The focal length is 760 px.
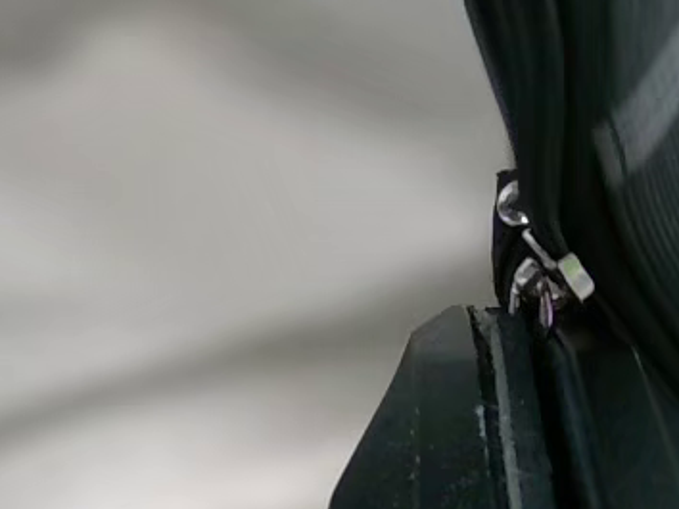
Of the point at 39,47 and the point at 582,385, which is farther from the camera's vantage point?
the point at 39,47

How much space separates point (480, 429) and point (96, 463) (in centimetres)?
8.3

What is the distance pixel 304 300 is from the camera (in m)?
0.14

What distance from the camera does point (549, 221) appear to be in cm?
8.1

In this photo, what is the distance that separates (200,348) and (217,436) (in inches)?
0.62

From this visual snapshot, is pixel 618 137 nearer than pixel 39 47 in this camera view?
Yes

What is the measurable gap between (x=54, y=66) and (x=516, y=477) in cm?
14.0

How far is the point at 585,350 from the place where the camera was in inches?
2.84

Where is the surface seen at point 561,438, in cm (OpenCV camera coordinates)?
(1.9, 1.6, 6.4)

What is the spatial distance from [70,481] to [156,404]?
17mm

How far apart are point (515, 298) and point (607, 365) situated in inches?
0.57

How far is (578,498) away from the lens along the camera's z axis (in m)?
0.06

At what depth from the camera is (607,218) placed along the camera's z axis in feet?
0.27

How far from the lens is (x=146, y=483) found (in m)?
0.12

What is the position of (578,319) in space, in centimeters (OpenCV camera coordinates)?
(2.5, 0.7, 7.7)

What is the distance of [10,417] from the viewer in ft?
0.43

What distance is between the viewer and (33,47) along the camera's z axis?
167 millimetres

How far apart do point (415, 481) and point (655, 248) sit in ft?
0.14

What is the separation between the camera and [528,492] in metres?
0.06

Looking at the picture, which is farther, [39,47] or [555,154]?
[39,47]

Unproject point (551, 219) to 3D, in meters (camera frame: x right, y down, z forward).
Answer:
(0.023, -0.004, 0.081)
